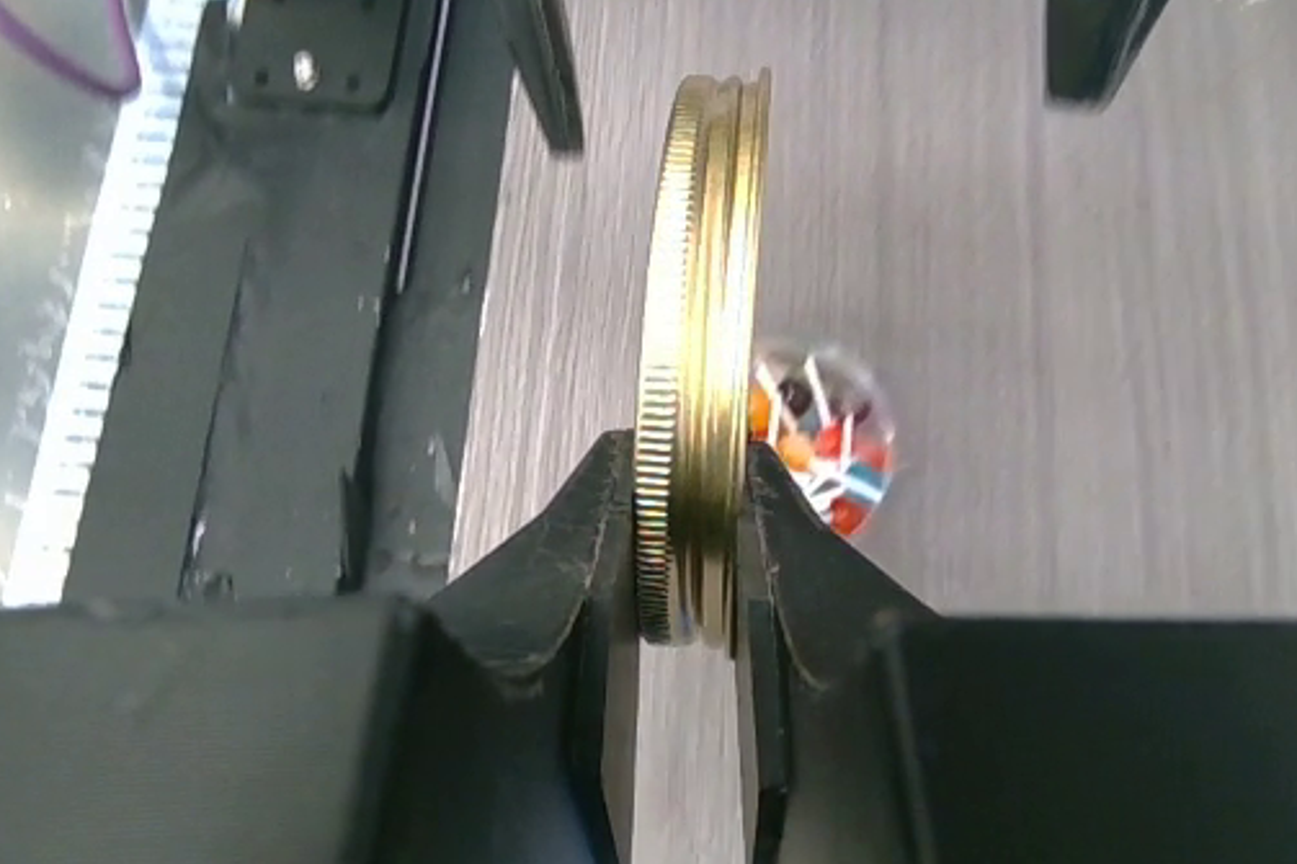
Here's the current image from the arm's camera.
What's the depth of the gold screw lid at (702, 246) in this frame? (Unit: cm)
In camera coordinates, the gold screw lid at (702, 246) has a depth of 11.8 cm.
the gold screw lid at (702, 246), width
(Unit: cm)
To fit around the gold screw lid at (702, 246), the fingers should spread 1.2 cm.
